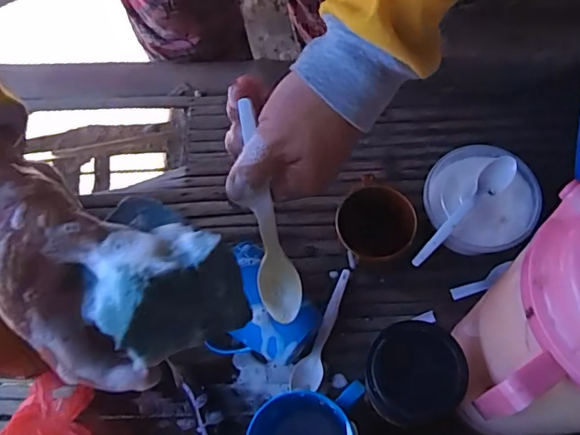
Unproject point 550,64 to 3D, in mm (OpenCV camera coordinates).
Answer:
(521, -305, 1020)

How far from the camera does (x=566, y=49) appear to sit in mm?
1004

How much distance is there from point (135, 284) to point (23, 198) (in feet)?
0.236

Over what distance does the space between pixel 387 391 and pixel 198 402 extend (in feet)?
0.788

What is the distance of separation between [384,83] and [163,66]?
47.3cm

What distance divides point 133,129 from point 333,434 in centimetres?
82.8

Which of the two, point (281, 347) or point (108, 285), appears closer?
point (108, 285)

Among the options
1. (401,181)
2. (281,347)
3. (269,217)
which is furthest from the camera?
(401,181)

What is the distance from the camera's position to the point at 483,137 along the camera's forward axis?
62.4 centimetres

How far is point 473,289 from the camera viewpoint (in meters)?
0.552

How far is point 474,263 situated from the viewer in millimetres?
568

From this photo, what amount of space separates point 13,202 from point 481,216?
42.4cm

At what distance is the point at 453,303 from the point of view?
55.0 cm

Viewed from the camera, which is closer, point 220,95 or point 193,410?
point 193,410

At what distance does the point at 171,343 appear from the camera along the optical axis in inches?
10.11

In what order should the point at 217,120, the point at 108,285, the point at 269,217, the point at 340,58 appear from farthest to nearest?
the point at 217,120, the point at 269,217, the point at 340,58, the point at 108,285

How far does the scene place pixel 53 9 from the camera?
1.260 m

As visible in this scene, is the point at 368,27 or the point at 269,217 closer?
the point at 368,27

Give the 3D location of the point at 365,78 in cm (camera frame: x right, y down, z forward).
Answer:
(4.0, -7.3, 27.4)

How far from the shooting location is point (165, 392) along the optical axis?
1.793ft

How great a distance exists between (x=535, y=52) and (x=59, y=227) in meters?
1.040

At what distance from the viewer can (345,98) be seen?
0.278 m

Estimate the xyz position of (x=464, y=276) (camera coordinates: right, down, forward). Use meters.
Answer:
(0.193, 0.066, 0.561)
